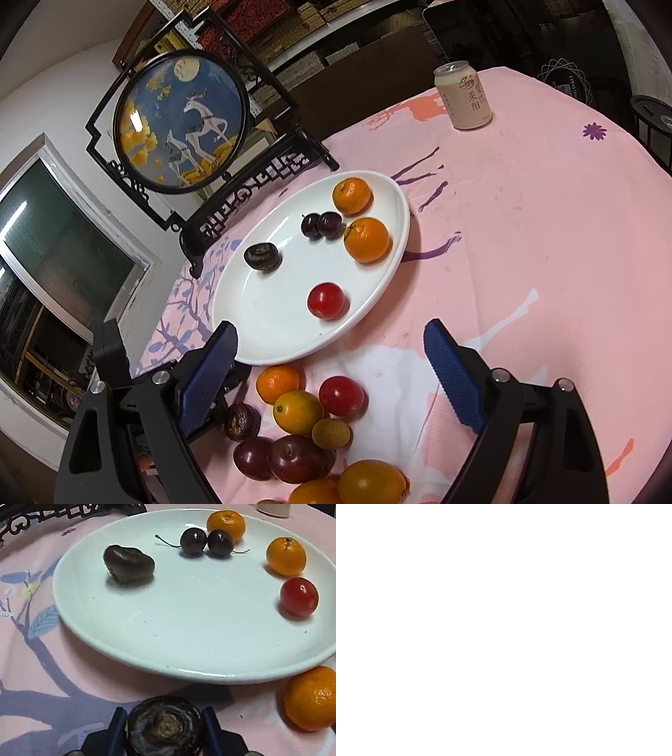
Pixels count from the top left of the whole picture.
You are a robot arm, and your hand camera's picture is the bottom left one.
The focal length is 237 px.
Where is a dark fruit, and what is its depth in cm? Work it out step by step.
Pixel: (164, 739)
Opposite edges: (126, 737), (203, 737)
Apparent span = 203 - 126 = 77 px
Physical span ~ 3.5 cm
Distance from the camera = focal length * physical span / apparent span = 237 * 3.5 / 77 = 10.8 cm
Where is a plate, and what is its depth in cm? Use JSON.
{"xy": [201, 647], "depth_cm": 15.1}
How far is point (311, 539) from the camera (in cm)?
28.1
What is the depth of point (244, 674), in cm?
10.1
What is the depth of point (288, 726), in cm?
11.9
